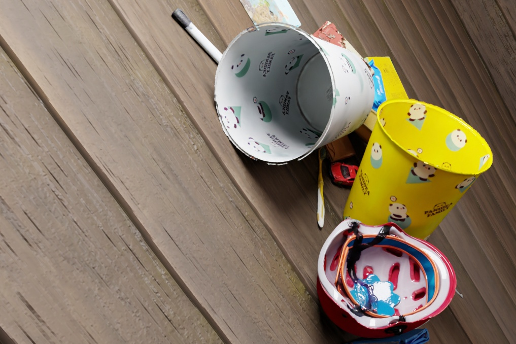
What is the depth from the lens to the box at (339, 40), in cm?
111.1
